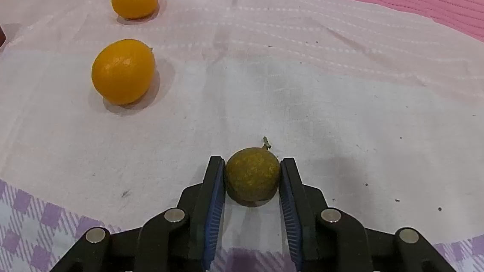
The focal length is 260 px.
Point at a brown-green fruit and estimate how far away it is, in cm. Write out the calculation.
Position in the image: (251, 171)
Edge pixels: (252, 147), (252, 205)
Size in pixels = 205 − 147 = 58 px
True size ≈ 2.6 cm
Depth = focal length × true size ÷ size in pixels = 260 × 2.6 ÷ 58 = 11.7 cm
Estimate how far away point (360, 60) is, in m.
0.188
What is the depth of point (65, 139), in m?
0.130
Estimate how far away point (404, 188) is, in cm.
12.6
